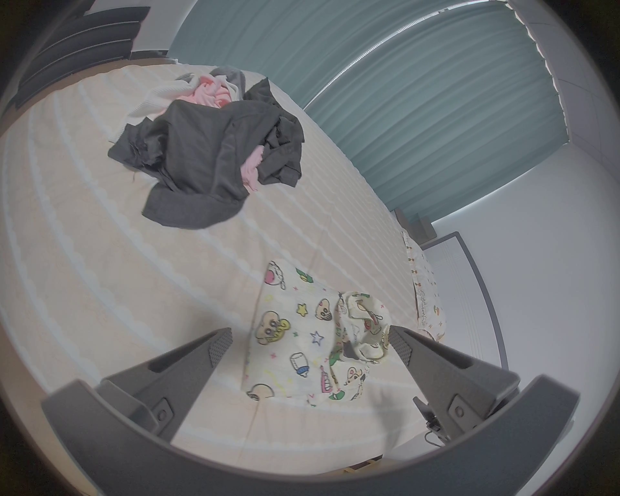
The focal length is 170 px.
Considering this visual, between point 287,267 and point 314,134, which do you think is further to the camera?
point 314,134

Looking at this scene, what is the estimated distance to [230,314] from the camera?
206mm

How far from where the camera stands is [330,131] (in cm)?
122.1

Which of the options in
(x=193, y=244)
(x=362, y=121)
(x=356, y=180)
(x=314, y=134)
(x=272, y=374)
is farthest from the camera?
(x=362, y=121)

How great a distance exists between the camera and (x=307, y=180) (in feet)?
1.677

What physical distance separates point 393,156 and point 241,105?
4.663 ft

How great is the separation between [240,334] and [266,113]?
15.61 inches

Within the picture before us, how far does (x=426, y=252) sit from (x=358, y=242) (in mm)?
1255

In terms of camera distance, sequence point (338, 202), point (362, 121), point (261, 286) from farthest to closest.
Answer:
point (362, 121)
point (338, 202)
point (261, 286)

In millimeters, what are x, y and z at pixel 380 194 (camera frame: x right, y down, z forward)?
(706, -522, 1528)

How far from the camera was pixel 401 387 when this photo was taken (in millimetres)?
413

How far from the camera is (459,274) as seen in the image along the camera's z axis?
1033 millimetres

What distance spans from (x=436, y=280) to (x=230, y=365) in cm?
151.8

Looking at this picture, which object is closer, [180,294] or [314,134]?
[180,294]

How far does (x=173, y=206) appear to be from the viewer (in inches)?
7.54

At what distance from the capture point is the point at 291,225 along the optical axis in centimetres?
37.0

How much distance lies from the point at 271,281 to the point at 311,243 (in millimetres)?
163

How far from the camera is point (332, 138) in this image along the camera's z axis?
1.261 meters

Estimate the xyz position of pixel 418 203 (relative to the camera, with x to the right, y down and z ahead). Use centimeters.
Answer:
(111.1, -45.4, 148.2)

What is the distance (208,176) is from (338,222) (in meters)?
0.399

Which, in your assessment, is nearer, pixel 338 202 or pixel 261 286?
pixel 261 286

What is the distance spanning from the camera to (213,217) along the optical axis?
9.26 inches

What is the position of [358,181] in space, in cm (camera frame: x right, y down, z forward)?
(31.3, -41.5, 98.7)
